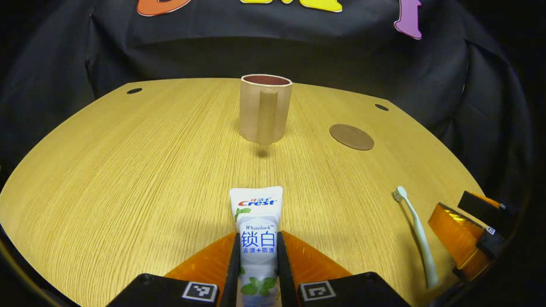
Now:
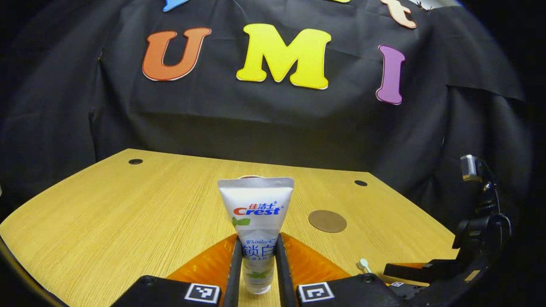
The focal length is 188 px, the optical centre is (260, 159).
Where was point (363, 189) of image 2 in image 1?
[385, 113]
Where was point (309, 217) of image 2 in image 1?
[331, 130]
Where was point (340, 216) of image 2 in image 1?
[365, 133]
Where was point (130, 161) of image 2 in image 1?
[129, 91]
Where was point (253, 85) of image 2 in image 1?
[259, 6]
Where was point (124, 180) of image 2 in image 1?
[122, 109]
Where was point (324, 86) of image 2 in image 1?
[338, 9]
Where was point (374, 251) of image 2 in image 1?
[409, 182]
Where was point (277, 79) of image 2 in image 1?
[285, 1]
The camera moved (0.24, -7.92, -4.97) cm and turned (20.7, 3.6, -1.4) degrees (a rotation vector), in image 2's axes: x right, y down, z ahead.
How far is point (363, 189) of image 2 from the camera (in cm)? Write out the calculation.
In image 1: (385, 113)
Lens distortion: too large to triangulate
Estimated depth ≈ 56.0 cm
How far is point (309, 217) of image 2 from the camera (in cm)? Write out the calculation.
In image 1: (331, 130)
Lens distortion: too large to triangulate
Estimated depth ≈ 39.0 cm
